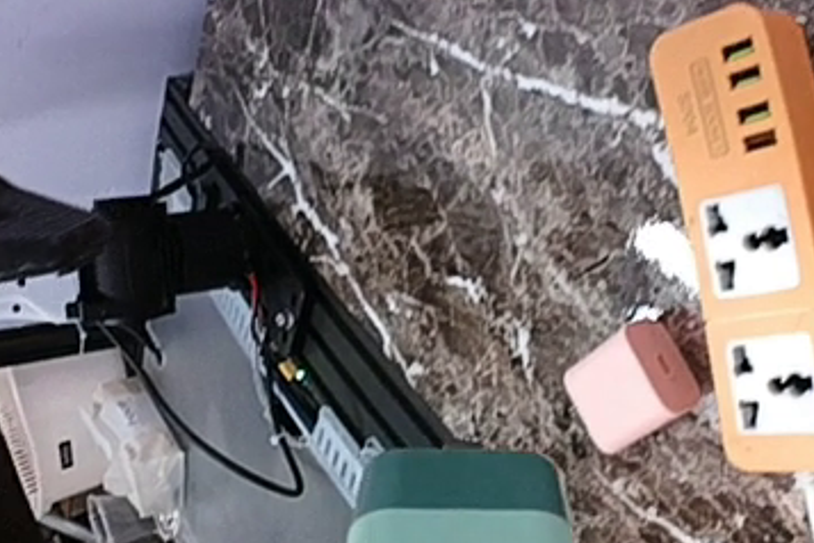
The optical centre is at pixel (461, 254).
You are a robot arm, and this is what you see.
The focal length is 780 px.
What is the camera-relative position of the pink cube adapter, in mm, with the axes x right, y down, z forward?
(67, 52, 300)
